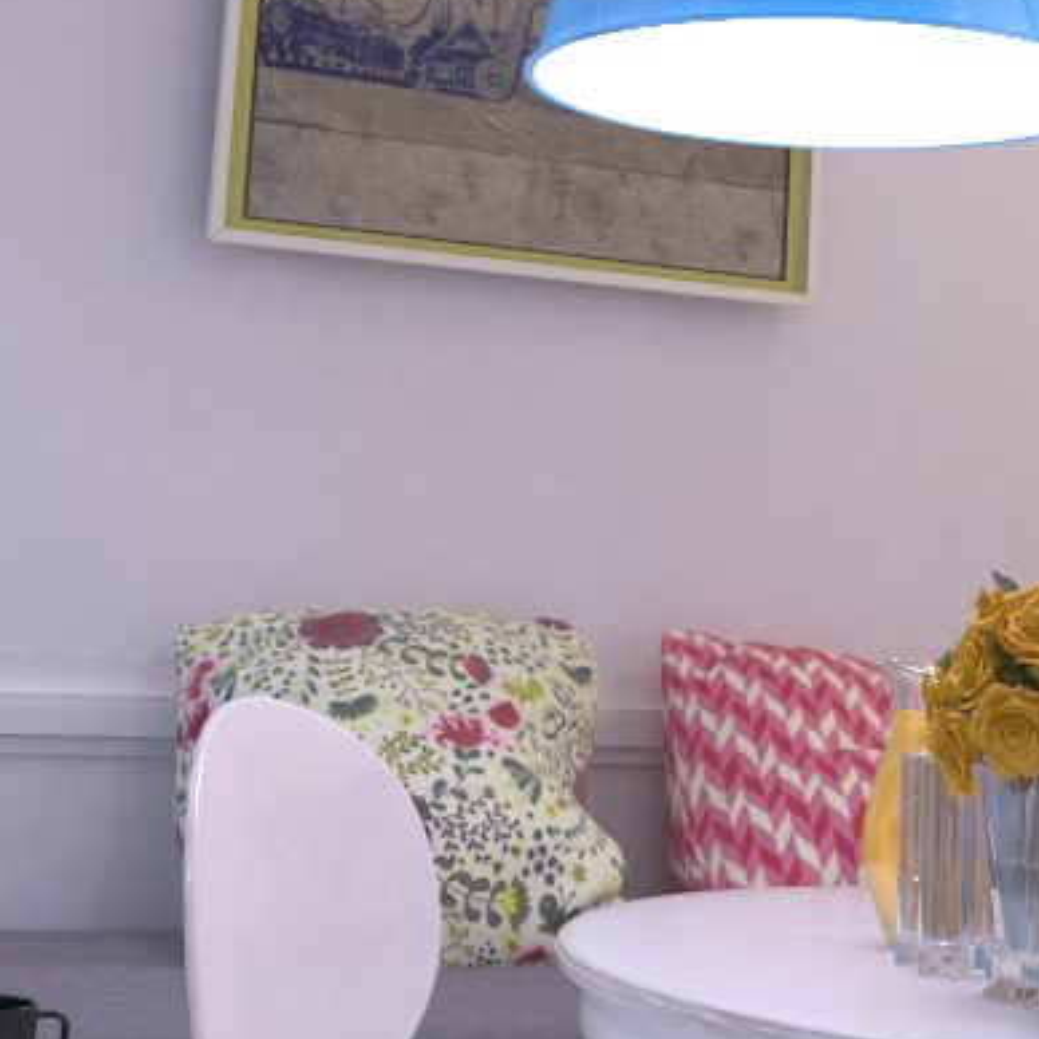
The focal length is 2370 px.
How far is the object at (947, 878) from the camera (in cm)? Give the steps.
Opposite edges: (931, 756), (920, 973)
True size ≈ 19.3 cm
Apparent size = √((931 − 920)² + (973 − 756)²) = 217 px
Depth = focal length × true size ÷ apparent size = 2370 × 19.3 ÷ 217 = 210.8 cm
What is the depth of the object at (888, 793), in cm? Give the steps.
Opposite edges: (908, 661), (892, 951)
True size ≈ 27.2 cm
Apparent size = √((908 − 892)² + (951 − 661)²) = 290 px
Depth = focal length × true size ÷ apparent size = 2370 × 27.2 ÷ 290 = 222.3 cm
